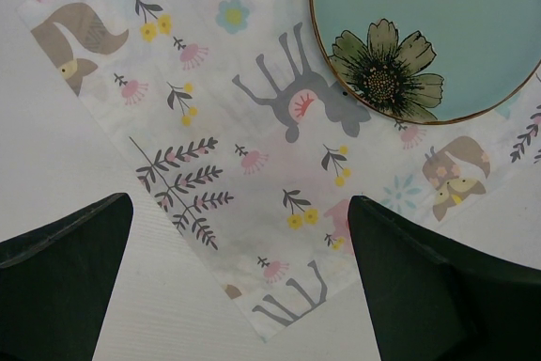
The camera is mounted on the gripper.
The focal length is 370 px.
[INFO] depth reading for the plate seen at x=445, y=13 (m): 0.292
